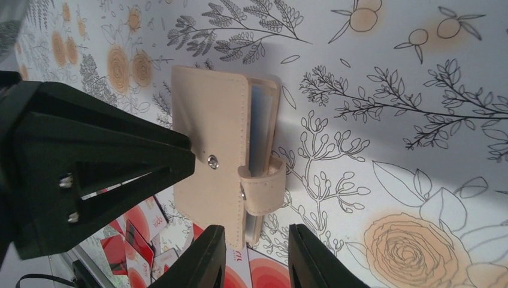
Prompt: If air were blown at the red card at pixel x=135, y=239 from the photo's middle outward, which way would the red card at pixel x=135, y=239 be pushed, right or left?
Response: Left.

Prompt: Which sideways direction, right or left, would not bring the gripper nearer to the red card at pixel x=135, y=239 as the camera sees it?
Response: Right.

